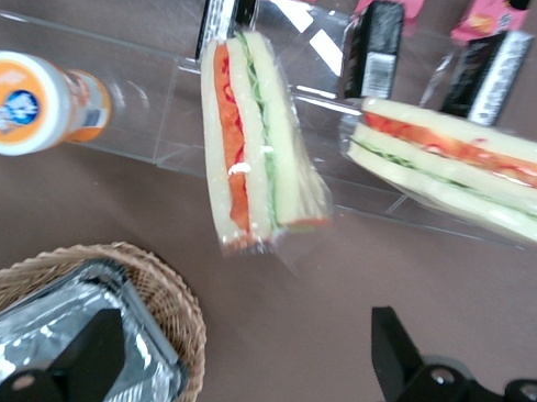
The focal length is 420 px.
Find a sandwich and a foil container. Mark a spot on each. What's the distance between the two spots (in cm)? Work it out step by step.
Sandwich: pixel (516, 187), depth ≈ 22.6 cm
Foil container: pixel (30, 333), depth ≈ 41.2 cm
Gap in the image plane ≈ 40.2 cm
Depth gap = 41.2 - 22.6 = 18.6 cm
Total distance = √(gap in the image plane² + depth gap²) = √(40.2² + 18.6²) = 44.3 cm
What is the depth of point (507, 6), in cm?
38.5
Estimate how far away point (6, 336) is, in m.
0.41
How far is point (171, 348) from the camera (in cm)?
41.2
